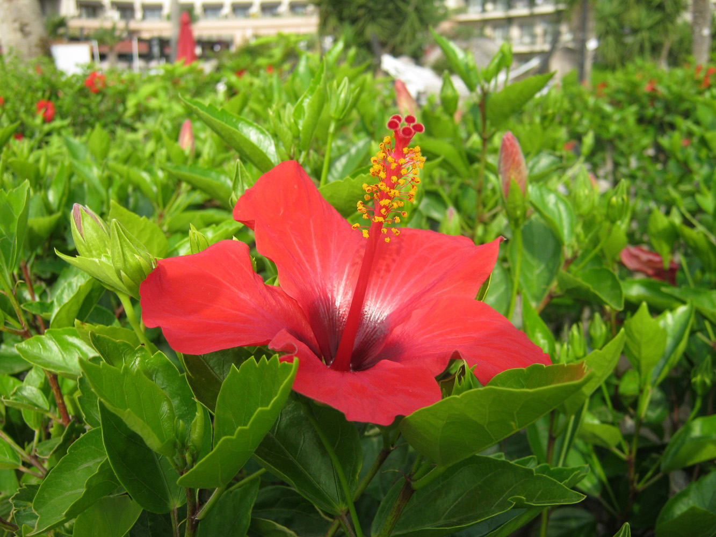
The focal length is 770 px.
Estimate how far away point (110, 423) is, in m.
0.202
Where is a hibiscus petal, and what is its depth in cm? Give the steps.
Pixel: (305, 246)
Endpoints: (269, 171), (337, 347)
Size in the image = sqrt((337 - 269)^2 + (347 - 171)^2) = 189 px
True size ≈ 6.0 cm
Depth = focal length * true size / size in the image = 770 * 6.0 / 189 = 24.4 cm
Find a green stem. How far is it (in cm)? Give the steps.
Pixel: (515, 271)
Endpoints: (511, 320), (520, 226)
Size in the image = sqrt((520 - 511)^2 + (320 - 226)^2) = 94 px
True size ≈ 3.9 cm
Depth = focal length * true size / size in the image = 770 * 3.9 / 94 = 31.9 cm
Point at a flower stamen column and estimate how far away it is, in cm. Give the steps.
Pixel: (384, 213)
Endpoints: (339, 370), (410, 117)
Size in the image = sqrt((410 - 339)^2 + (370 - 117)^2) = 263 px
True size ≈ 8.2 cm
Depth = focal length * true size / size in the image = 770 * 8.2 / 263 = 24.0 cm
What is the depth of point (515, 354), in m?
0.213
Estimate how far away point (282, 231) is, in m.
0.237
